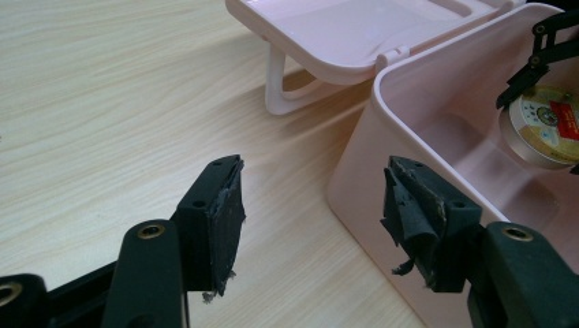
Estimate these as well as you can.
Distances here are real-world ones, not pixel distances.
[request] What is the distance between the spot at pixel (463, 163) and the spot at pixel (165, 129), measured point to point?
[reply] 0.294 m
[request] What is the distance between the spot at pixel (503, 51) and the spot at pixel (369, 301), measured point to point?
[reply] 0.244 m
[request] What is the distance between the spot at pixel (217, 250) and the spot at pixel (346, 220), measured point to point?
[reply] 0.178 m
